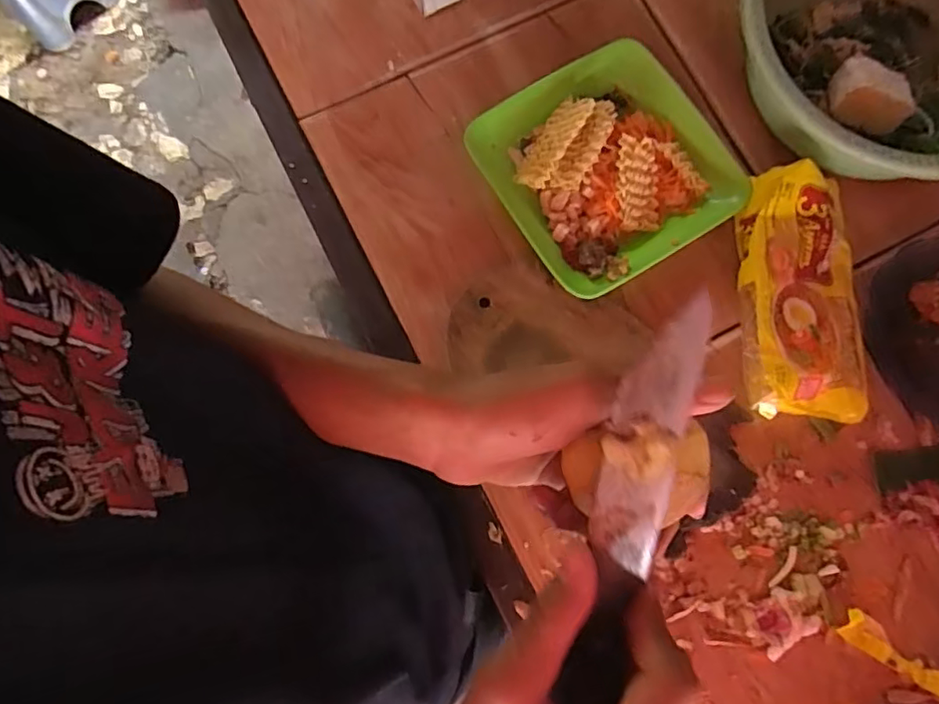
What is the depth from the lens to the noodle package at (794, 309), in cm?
54.8
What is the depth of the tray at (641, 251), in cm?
58.7
